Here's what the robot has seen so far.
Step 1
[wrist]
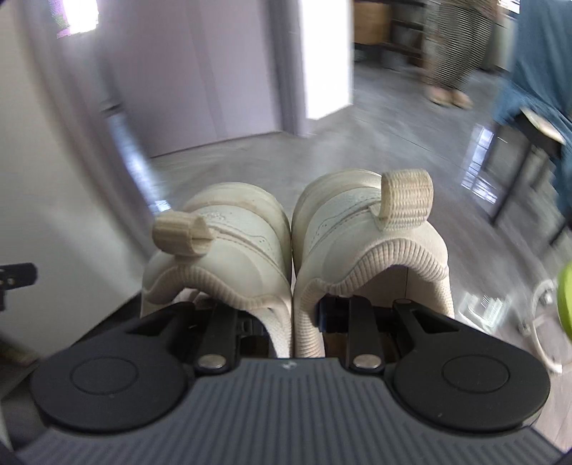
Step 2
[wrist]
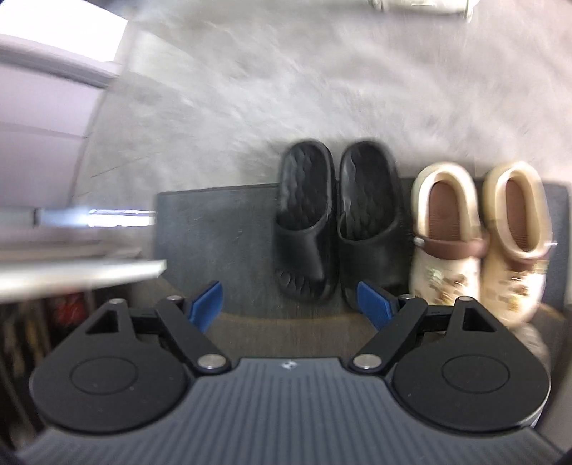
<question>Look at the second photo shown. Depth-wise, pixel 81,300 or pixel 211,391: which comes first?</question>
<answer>Pixel 211,391</answer>
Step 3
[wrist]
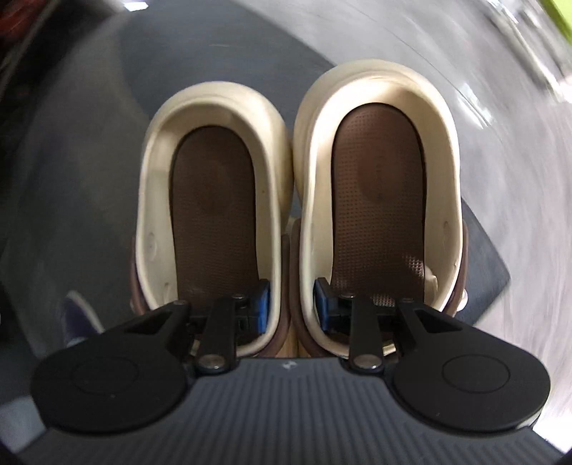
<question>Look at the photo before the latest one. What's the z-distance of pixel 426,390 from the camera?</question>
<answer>Around 1.7 inches</answer>
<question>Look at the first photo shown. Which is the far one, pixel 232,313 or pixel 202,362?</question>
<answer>Pixel 232,313</answer>
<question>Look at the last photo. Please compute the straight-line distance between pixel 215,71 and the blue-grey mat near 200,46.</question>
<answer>Around 2.7 inches</answer>
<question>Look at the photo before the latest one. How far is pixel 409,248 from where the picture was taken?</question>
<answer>Around 14.7 inches</answer>
